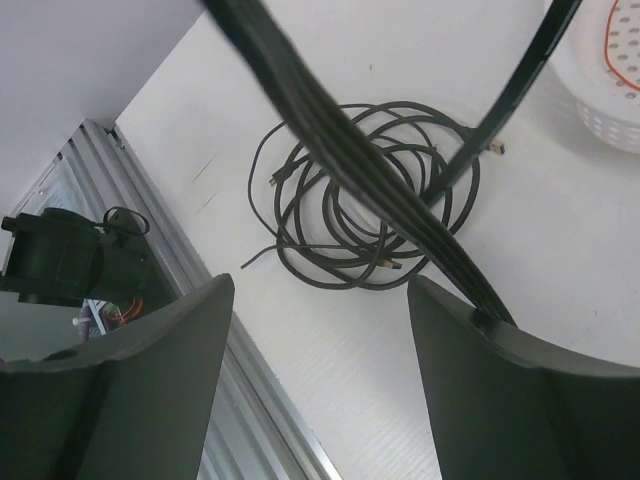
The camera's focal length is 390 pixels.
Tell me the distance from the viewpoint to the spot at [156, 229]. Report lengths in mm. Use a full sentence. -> Looking through the camera, the spot at [156, 229] is about 473 millimetres away.
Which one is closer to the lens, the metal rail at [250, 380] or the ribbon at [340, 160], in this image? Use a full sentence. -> Of the metal rail at [250, 380] and the ribbon at [340, 160], the shallower in depth is the ribbon.
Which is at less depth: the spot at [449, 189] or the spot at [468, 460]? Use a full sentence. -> Weighing the spot at [449, 189] against the spot at [468, 460] for camera distance, the nearer is the spot at [468, 460].
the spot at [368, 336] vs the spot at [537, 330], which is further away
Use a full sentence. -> In terms of distance to the camera, between the spot at [368, 336] and the spot at [537, 330] the larger belongs to the spot at [368, 336].
